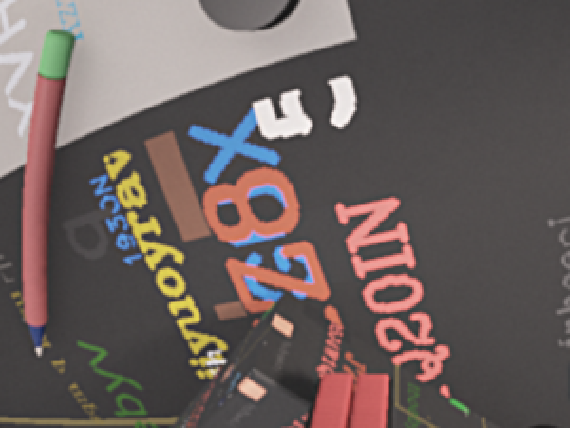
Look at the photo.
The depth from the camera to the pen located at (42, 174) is 14.0 cm.
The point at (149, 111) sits 13.2 cm from the camera.
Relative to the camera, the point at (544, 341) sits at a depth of 13.0 cm.
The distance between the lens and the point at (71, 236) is 15.7 cm.
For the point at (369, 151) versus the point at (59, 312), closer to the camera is the point at (369, 151).
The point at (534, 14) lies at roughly 9.6 cm from the camera.
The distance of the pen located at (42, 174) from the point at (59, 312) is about 6.3 cm.
